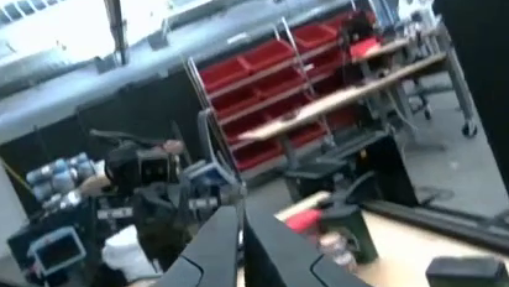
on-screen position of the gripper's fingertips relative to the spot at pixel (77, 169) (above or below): below
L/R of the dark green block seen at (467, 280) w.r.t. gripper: right
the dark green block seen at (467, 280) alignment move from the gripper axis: right 21.8 cm, down 16.8 cm
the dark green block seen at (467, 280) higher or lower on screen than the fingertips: lower
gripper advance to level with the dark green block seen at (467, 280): 18.4 cm
